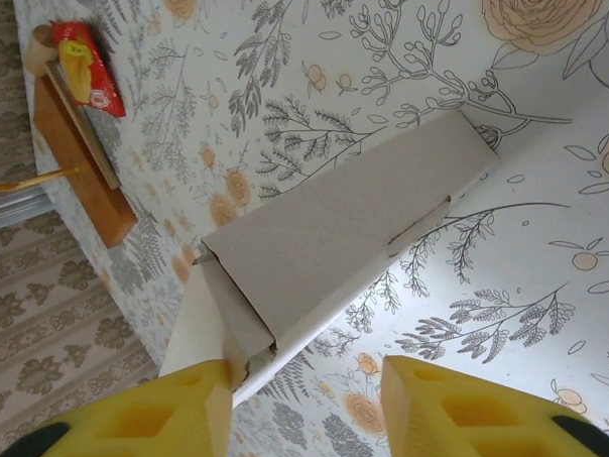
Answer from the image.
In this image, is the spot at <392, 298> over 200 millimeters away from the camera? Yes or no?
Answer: Yes
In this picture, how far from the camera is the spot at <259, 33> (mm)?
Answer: Approx. 223 millimeters
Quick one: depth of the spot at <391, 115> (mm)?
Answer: Approx. 188 millimeters
